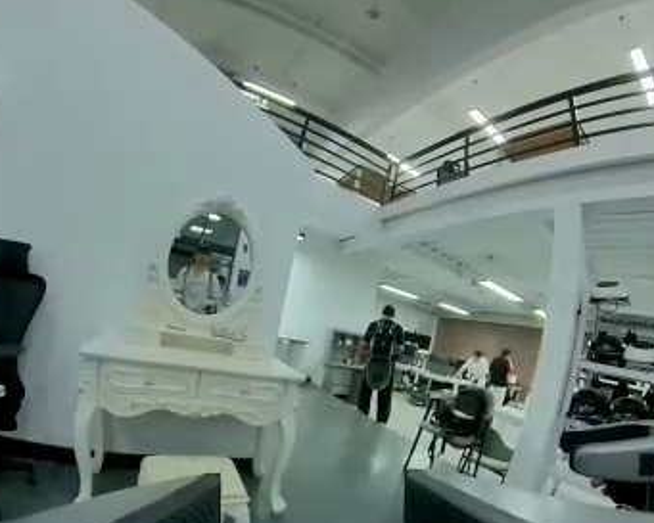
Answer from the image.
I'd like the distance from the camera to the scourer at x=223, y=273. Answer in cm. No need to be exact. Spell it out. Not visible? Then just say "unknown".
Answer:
unknown
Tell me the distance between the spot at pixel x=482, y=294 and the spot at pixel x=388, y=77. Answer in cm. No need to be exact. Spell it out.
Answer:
Four hundred forty-seven centimetres
